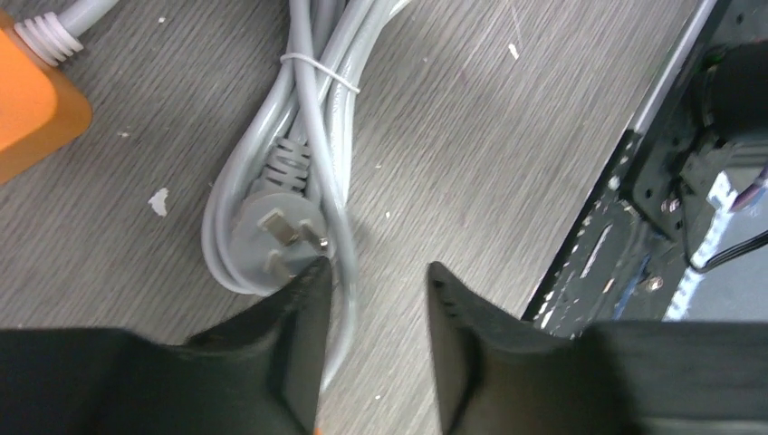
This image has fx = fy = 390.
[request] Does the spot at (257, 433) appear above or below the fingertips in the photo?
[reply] Below.
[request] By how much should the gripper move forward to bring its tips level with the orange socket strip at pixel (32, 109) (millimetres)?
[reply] Around 12 mm.
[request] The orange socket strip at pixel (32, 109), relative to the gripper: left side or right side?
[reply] Left.
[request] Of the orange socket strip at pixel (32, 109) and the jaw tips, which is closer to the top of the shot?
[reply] The orange socket strip at pixel (32, 109).
